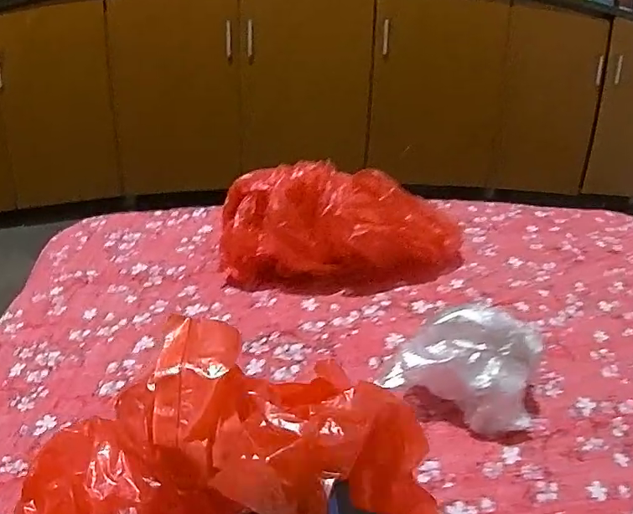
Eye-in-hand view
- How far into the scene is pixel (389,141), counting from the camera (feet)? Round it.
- 5 ft
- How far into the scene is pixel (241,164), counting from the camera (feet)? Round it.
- 5 ft
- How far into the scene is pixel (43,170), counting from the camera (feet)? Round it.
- 5 ft
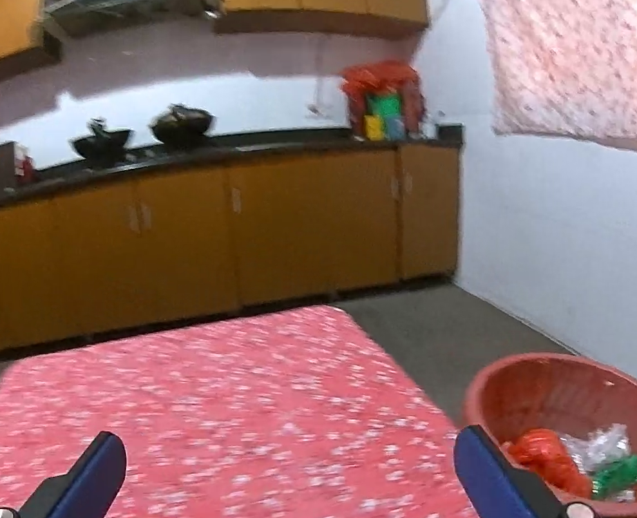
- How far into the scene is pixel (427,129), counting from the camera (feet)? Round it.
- 7 ft
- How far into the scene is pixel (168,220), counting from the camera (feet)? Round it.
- 5 ft
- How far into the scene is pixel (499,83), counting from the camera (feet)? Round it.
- 5 ft
